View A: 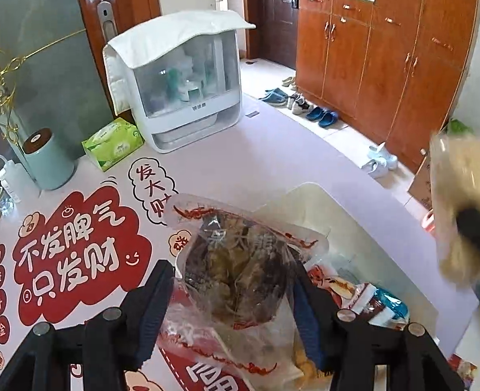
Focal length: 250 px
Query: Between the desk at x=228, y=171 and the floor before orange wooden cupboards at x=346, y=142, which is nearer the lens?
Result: The desk
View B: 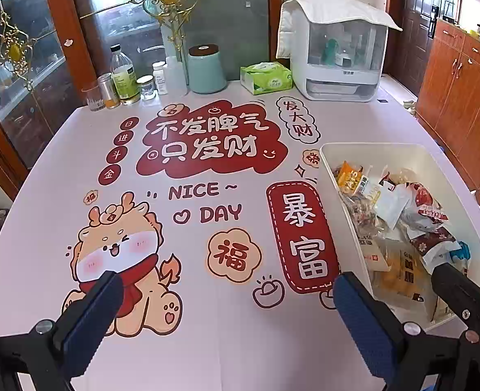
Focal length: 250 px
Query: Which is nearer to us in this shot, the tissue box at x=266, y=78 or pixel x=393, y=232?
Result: Pixel x=393, y=232
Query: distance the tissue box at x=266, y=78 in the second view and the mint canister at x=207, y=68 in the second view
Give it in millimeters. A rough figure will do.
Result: About 167 millimetres
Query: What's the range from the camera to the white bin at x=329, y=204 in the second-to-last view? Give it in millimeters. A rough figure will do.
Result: About 364 millimetres
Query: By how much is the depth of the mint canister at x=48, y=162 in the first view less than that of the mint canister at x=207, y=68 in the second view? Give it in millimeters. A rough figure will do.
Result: 177 millimetres
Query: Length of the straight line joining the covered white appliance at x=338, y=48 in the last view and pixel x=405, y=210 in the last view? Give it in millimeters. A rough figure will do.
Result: About 463 millimetres
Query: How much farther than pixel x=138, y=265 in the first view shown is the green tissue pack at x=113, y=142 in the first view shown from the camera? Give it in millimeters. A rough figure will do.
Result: About 141 millimetres
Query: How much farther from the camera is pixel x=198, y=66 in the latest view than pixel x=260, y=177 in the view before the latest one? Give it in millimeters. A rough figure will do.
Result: 120 millimetres
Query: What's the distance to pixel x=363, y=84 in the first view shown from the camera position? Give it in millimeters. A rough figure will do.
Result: About 1552 millimetres
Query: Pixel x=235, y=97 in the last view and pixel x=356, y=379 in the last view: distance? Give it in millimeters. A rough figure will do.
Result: About 696 millimetres
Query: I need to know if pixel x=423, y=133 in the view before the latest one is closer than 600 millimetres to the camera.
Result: No
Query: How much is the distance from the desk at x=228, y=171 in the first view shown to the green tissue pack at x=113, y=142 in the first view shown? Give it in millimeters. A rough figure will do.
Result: About 278 millimetres
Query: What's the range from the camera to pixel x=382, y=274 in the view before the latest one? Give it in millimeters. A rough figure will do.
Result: About 306 millimetres
